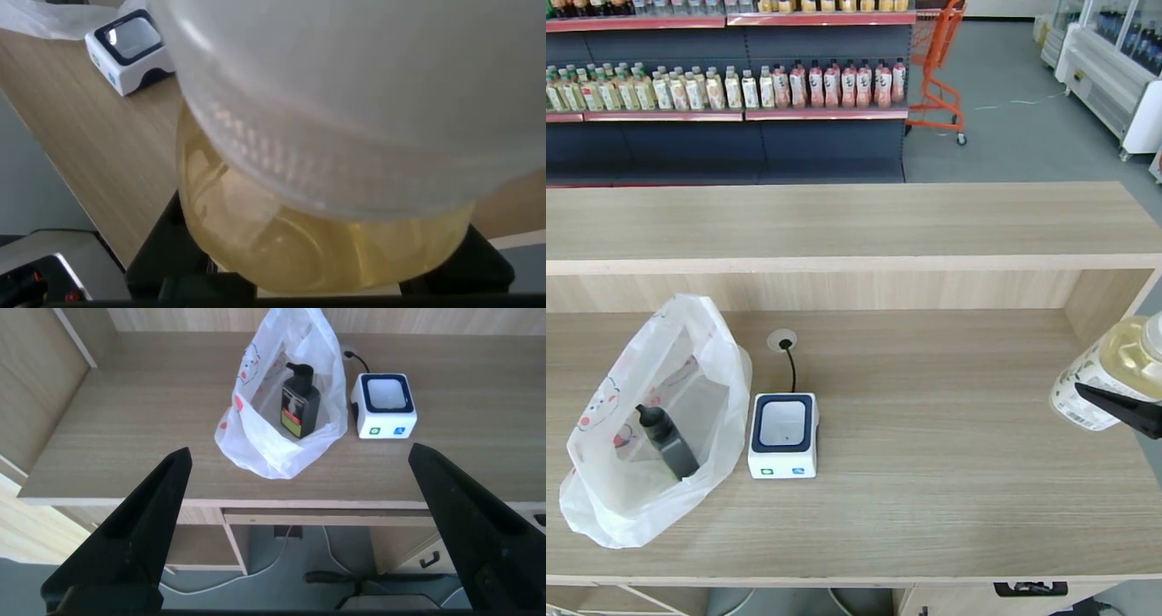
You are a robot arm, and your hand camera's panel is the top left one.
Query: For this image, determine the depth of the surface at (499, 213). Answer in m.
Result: ~0.30 m.
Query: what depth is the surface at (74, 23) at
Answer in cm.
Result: ~43 cm.
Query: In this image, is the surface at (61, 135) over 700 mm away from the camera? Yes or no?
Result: No.
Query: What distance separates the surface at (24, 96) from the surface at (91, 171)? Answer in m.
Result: ~0.16 m.
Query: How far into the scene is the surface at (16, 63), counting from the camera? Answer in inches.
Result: ~16 in.
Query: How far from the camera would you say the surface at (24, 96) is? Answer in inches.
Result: ~16 in.
